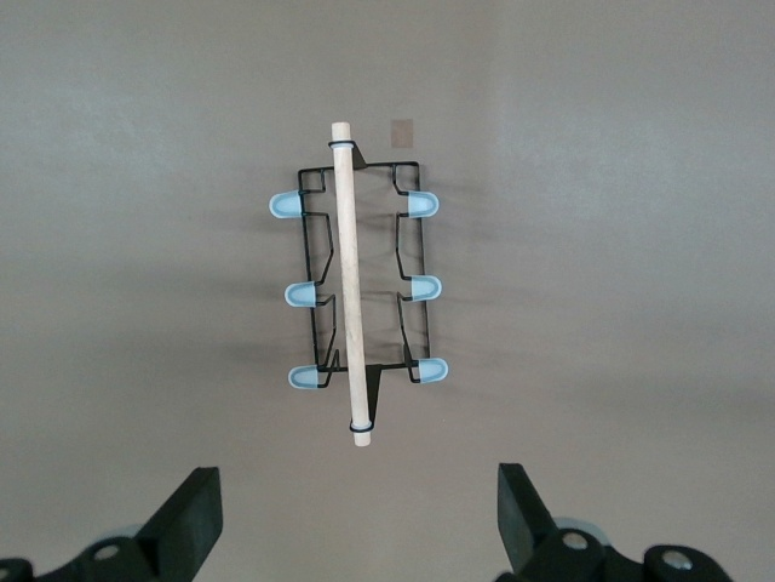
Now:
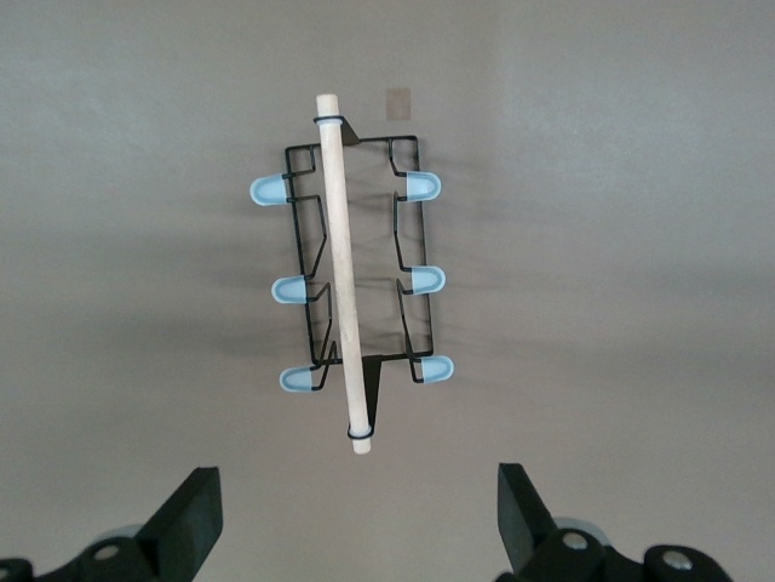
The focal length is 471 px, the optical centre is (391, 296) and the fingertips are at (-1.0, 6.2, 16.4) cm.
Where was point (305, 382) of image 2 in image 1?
[312, 380]
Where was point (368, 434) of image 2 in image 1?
[369, 428]
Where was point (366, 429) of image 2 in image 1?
[367, 424]
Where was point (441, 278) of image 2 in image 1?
[438, 286]
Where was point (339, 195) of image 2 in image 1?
[349, 210]
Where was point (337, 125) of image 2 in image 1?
[349, 149]
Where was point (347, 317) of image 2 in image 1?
[353, 318]
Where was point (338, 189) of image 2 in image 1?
[348, 204]
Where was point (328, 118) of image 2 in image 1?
[341, 142]
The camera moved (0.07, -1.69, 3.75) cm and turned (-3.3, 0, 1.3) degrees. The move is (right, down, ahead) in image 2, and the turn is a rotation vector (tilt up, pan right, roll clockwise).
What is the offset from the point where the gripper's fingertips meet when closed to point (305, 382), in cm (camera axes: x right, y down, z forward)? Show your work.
Same point in image 1: (312, 380)
Lens distortion: small
Corrected for the turn = (312, 380) rotated by (3.3, 0, -1.3) degrees = (314, 354)
Shift in y = 354 − 382 = -28 px
Pixels from centre = 354 − 296 = 58 px
Depth = (focal length × move down − pixels from centre × move ahead) ÷ shift = (471 × (-1.69) − 58 × 3.75) ÷ (-28) = (-795.99 − 217.5) ÷ (-28) = -1013.49 ÷ (-28) = 36.2 cm
Right of the camera = (x − centre x) × depth ÷ focal length = (305 − 391) × 36.2 ÷ 471 = -6.6 cm
Down from the camera = (y − centre y) × depth ÷ focal length = (382 − 296) × 36.2 ÷ 471 = 6.6 cm
Offset = (right, down, depth) − fingertips = (-6.6, 6.6, 36.2) − (-1.0, 6.2, 16.4) = (-5.6, 0.4, 19.8) cm
Between the fingers? no
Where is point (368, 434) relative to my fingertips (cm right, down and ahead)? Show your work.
Same point in image 1: (369, 428)
Lens distortion: small
Corrected for the turn = (369, 428) rotated by (3.3, 0, -1.3) degrees = (372, 400)
Shift in y = 400 − 434 = -34 px
Pixels from centre = 400 − 296 = 104 px
Depth = (focal length × move down − pixels from centre × move ahead) ÷ shift = (471 × (-1.69) − 104 × 3.75) ÷ (-34) = (-795.99 − 390) ÷ (-34) = -1185.99 ÷ (-34) = 34.9 cm
Right of the camera = (x − centre x) × depth ÷ focal length = (368 − 391) × 34.9 ÷ 471 = -1.7 cm
Down from the camera = (y − centre y) × depth ÷ focal length = (434 − 296) × 34.9 ÷ 471 = 10.2 cm
Offset = (right, down, depth) − fingertips = (-1.7, 10.2, 34.9) − (-1.0, 6.2, 16.4) = (-0.7, 4.0, 18.5) cm
Between the fingers? no
